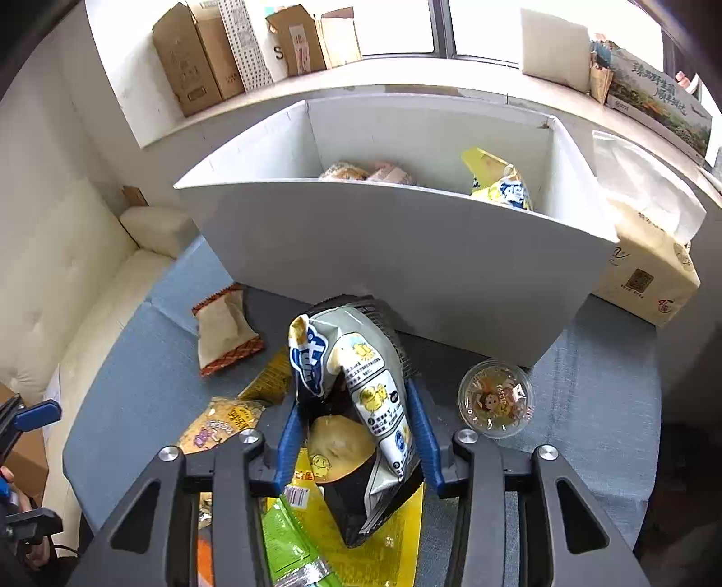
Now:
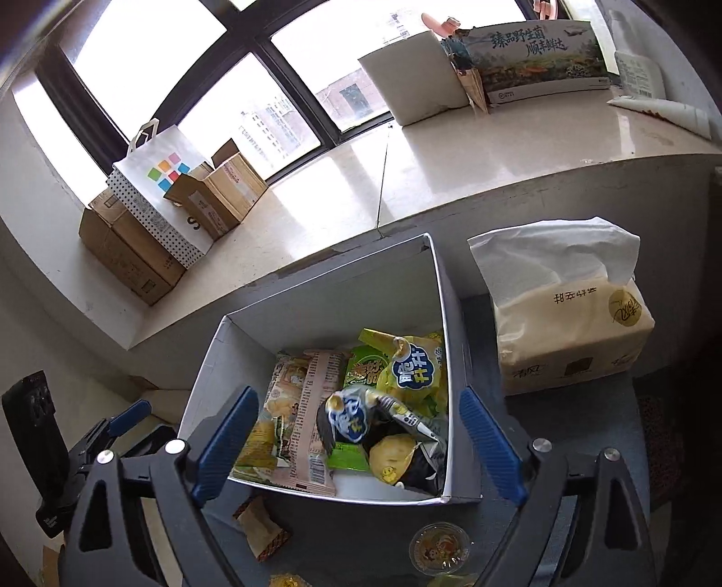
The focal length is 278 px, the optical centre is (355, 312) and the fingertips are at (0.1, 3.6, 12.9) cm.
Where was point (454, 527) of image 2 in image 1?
[521, 374]
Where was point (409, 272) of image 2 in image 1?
[522, 138]
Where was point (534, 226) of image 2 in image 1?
[642, 151]
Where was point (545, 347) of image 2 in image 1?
[632, 236]
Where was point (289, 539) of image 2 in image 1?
[261, 352]
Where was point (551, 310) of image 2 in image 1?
[636, 218]
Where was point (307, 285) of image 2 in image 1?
[419, 100]
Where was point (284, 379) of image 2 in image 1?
[342, 176]
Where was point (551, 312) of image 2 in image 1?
[636, 219]
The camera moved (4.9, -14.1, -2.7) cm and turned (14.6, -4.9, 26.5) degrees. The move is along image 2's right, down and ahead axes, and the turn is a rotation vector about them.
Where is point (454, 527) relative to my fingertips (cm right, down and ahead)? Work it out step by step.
Same point in image 1: (521, 374)
Lens distortion: too large to triangulate
Depth ≈ 15.4 cm
Right of the camera ≈ 7.5 cm
Down from the camera ≈ 16.2 cm
Offset = (right, down, depth) - fingertips = (7.5, 16.2, 15.4) - (0.1, 3.6, 12.9) = (7.4, 12.6, 2.5) cm
Between the fingers? no
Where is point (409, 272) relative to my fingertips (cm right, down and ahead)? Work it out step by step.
Same point in image 1: (522, 138)
Lens distortion: too large to triangulate
Depth ≈ 26.0 cm
Right of the camera = (x - centre x) * depth / focal length = (409 - 355) * 26.0 / 278 = 5.1 cm
Down from the camera = (y - centre y) * depth / focal length = (272 - 312) * 26.0 / 278 = -3.7 cm
Offset = (right, down, depth) - fingertips = (5.1, -3.7, 26.0) - (0.1, 3.6, 12.9) = (5.0, -7.3, 13.1) cm
Between the fingers? no
